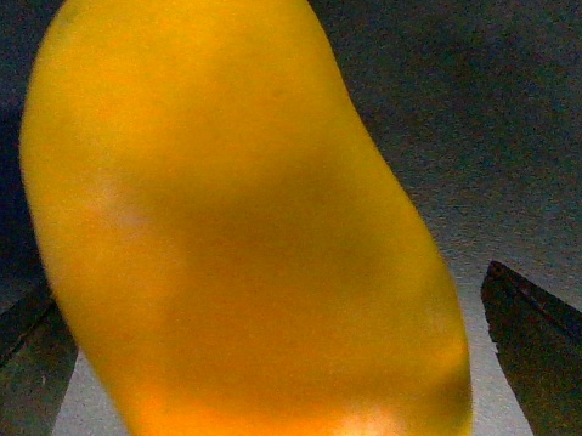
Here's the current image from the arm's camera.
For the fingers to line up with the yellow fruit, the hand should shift 0.2 inches left.
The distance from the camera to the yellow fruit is 2.7 inches.
